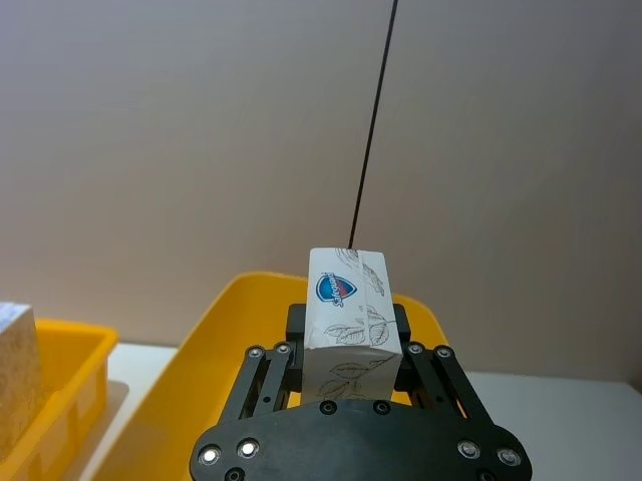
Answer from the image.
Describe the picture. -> A black robotic gripper holds a small white box with a blue and red logo and leaf drawings above a yellow bin, with another yellow container at the left.
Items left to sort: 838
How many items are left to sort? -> 838 items
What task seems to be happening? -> Picking or placing a small box
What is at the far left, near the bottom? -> A yellow container with a box in it
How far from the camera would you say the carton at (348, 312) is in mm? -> 149
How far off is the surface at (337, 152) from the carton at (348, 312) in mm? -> 283
